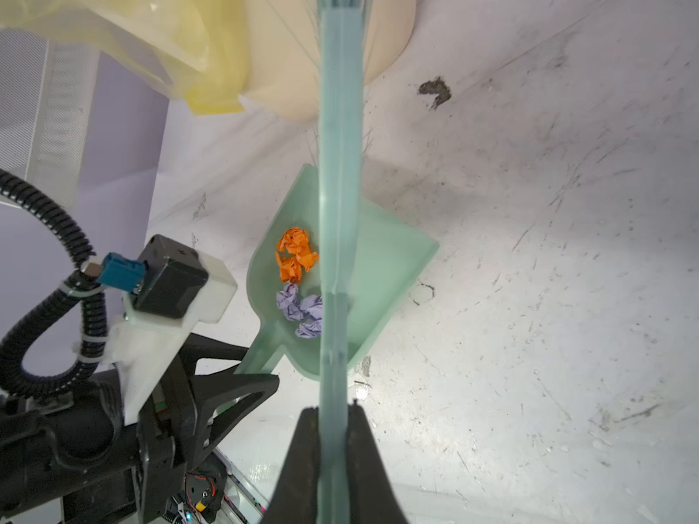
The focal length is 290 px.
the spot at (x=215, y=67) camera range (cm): 21.6
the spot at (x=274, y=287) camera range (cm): 26.9
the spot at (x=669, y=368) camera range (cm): 18.6
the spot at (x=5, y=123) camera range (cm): 38.1
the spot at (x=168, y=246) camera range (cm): 15.0
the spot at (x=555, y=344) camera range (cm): 21.4
